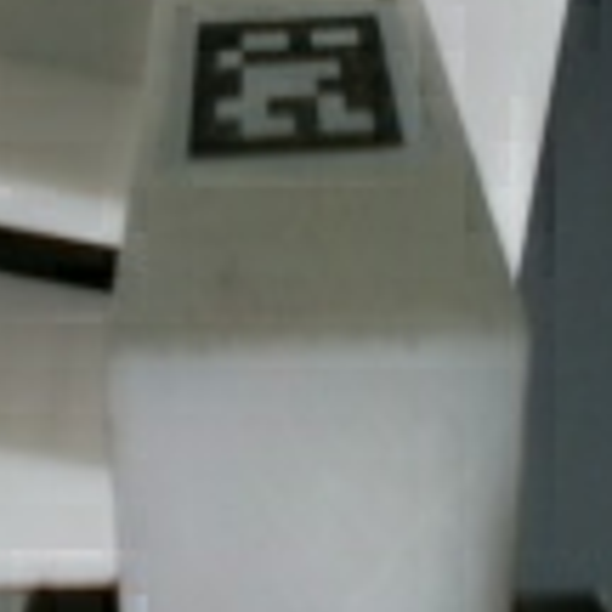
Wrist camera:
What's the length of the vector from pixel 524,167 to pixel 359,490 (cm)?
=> 7.1
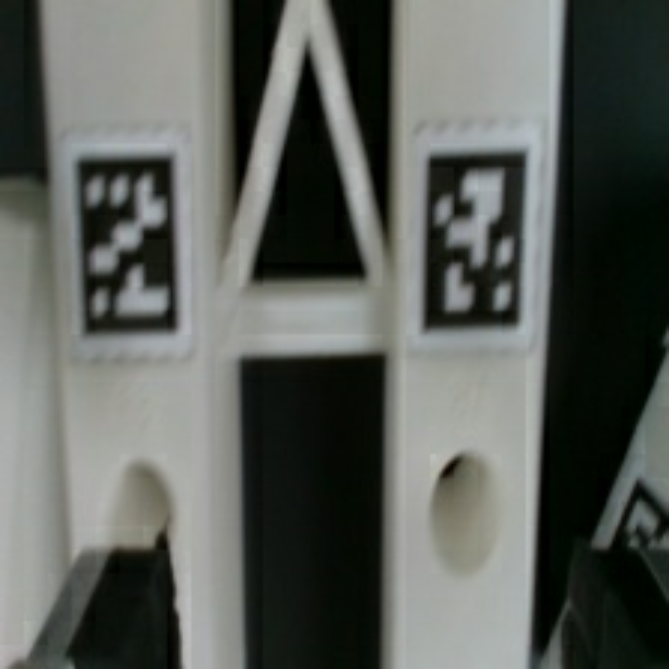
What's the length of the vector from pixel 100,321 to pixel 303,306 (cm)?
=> 4.2
